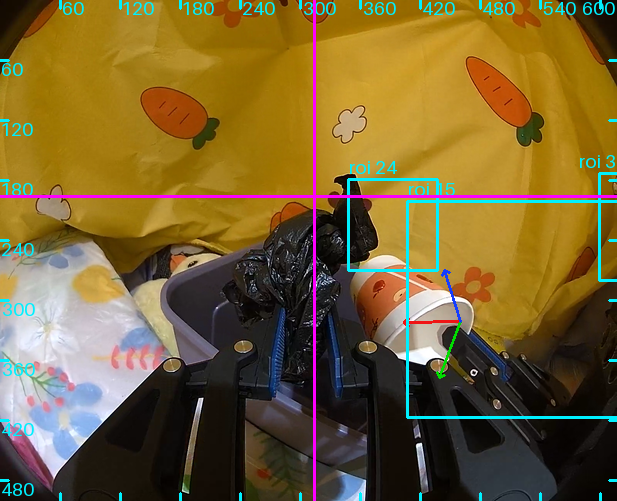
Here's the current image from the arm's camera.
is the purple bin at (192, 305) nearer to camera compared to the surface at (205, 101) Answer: Yes.
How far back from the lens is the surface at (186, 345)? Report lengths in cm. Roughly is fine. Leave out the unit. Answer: 16
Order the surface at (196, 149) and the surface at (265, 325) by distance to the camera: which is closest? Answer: surface at (265, 325)
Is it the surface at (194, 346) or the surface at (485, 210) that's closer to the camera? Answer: surface at (194, 346)
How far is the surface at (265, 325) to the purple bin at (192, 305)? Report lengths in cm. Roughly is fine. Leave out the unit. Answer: 16
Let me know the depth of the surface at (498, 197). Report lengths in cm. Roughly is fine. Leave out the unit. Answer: 27
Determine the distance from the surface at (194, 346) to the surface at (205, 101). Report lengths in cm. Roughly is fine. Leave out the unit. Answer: 39
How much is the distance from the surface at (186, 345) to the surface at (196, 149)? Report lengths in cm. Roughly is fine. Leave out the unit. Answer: 36
